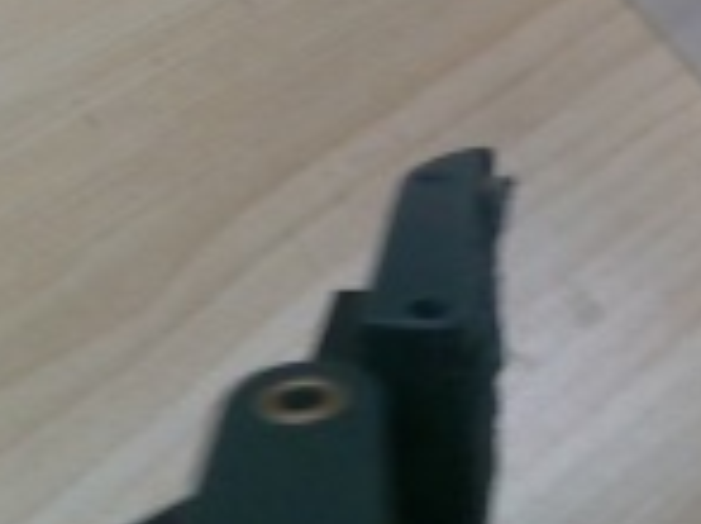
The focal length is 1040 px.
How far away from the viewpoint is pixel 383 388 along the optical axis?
0.08 metres

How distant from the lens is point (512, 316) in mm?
198

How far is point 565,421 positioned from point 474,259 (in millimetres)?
112

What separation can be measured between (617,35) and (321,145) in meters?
0.07

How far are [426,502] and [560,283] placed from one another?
0.409ft

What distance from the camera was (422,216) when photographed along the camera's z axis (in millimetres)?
93

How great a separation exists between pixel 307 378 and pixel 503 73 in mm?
153

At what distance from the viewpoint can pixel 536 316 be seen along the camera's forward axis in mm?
197

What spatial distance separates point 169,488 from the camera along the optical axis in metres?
0.20

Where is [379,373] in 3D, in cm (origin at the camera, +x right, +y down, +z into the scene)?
(0.2, 0.8, 7.7)

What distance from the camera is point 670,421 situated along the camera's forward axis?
0.19 m

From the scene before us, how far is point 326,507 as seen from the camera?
63 millimetres

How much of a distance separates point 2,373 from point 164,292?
0.03 metres

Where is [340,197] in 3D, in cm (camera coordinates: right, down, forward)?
(-0.1, -1.3, 21.3)

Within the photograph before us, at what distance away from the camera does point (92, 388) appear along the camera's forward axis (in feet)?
0.68

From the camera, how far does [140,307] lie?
0.698 feet

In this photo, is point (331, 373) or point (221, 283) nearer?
point (331, 373)

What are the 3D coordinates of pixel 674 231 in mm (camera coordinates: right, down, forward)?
(64, -6, 198)
